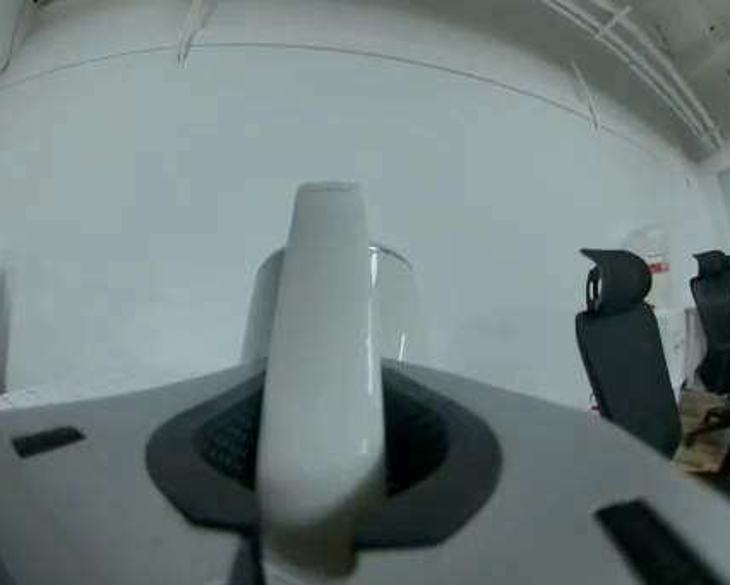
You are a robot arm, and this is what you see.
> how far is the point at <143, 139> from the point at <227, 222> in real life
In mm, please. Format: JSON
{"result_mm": 512}
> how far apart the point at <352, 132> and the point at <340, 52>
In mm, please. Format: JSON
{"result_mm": 460}
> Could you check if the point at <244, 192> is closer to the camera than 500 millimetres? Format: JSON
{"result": false}
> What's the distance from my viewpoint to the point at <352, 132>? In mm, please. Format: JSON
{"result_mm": 841}
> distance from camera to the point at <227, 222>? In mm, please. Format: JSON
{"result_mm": 739}
